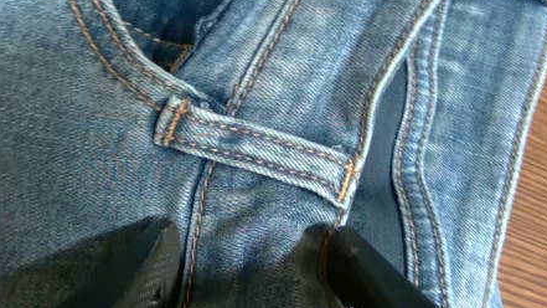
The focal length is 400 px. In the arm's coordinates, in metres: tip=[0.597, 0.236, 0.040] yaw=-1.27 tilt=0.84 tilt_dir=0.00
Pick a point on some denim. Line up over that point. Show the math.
Denim: at (115, 80)
Where the gripper would land: (249, 242)
Offset right in the image ≈ -0.035 m
Offset up in the image ≈ 0.038 m
Image right, in the arm's axes = (cos(yaw), sin(yaw)) = (cos(-1.27), sin(-1.27)) = (0.296, -0.955)
Image up, in the arm's axes = (-sin(yaw), cos(yaw)) = (0.955, 0.296)
Move = offset right × image right + offset up × image up = -0.035 × (0.296, -0.955) + 0.038 × (0.955, 0.296) = (0.026, 0.045) m
Goal = tip + move = (0.597, 0.236) + (0.026, 0.045) = (0.623, 0.281) m
Distance to move = √(0.026² + 0.045²) = 0.052 m
Already lined up (within 0.02 m)? 0.052 ≥ 0.02, so no
